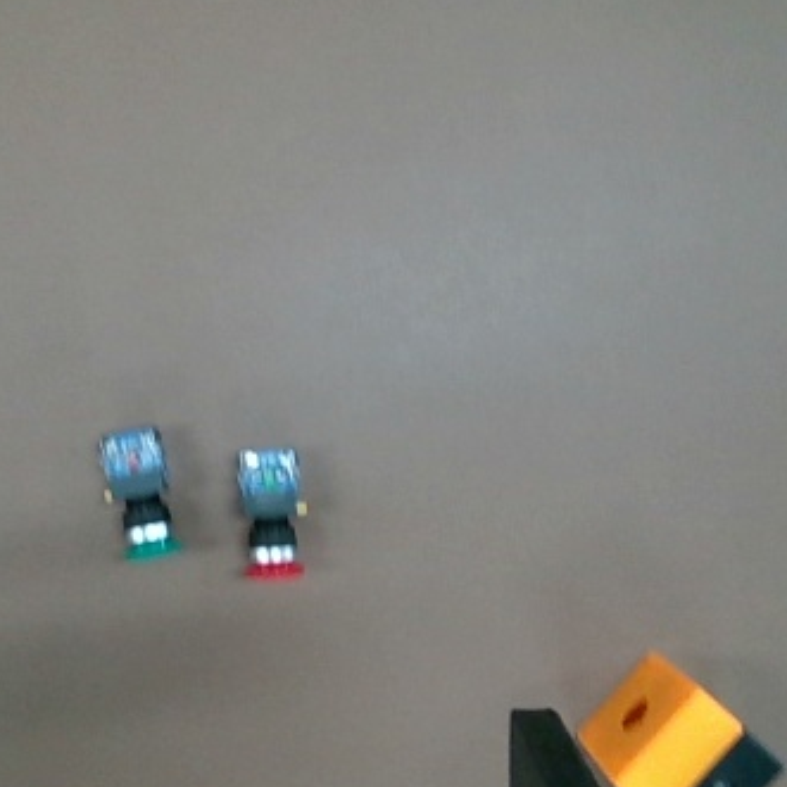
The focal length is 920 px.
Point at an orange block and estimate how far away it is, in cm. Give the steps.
Location: (662, 733)
Edges: (615, 784), (703, 687)
Apparent size = sqrt((703 - 615)^2 + (784 - 687)^2) = 131 px
Real size: about 7.2 cm
Distance from the camera = focal length * real size / apparent size = 920 * 7.2 / 131 = 50.6 cm
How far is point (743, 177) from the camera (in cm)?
56.8
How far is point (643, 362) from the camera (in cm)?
57.1
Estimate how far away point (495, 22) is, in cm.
57.0
